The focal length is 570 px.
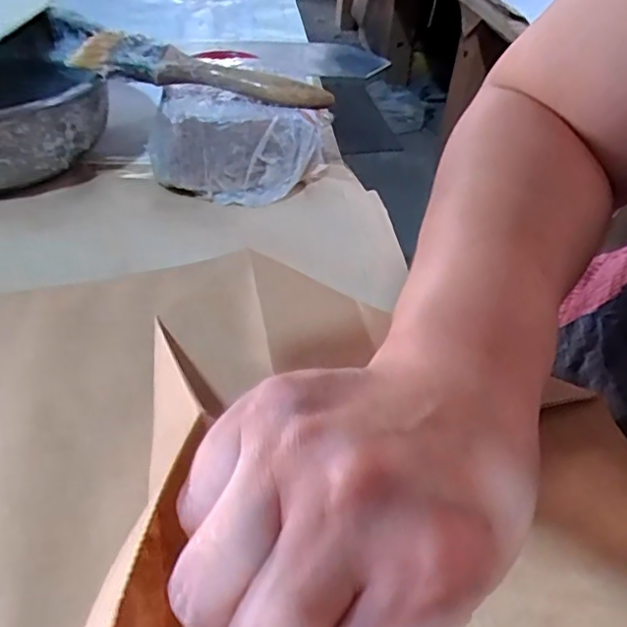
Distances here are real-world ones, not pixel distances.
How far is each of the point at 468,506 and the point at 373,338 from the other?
151mm

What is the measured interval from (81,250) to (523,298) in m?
0.285

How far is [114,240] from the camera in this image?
38.0 centimetres

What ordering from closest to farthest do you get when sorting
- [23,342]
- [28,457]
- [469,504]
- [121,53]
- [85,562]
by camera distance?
1. [469,504]
2. [85,562]
3. [28,457]
4. [23,342]
5. [121,53]

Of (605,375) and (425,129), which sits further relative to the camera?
(425,129)

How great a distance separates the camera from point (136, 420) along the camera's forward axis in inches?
10.06

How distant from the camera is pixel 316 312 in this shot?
11.02 inches

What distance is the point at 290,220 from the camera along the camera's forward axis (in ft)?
1.336

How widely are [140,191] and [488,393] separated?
34.3 centimetres

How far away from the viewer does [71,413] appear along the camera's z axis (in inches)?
9.92

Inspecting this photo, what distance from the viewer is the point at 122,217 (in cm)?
39.5

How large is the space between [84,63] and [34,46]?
0.152 m

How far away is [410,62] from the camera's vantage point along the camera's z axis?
214.0 cm

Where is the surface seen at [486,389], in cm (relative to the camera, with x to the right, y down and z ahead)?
(5.0, 2.2, 16.5)

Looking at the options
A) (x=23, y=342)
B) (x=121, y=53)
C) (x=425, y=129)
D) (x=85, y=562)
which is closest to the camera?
(x=85, y=562)

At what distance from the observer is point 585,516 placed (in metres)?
0.210

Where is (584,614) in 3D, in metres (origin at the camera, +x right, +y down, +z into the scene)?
(0.088, 0.098, 0.186)

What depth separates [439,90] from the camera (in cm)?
229.5

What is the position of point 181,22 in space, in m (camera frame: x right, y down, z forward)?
(-0.177, -0.391, 0.767)

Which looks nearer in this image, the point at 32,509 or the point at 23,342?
the point at 32,509

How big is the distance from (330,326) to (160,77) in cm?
24.1

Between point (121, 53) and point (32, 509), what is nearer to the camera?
point (32, 509)

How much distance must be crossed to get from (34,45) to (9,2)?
0.085m
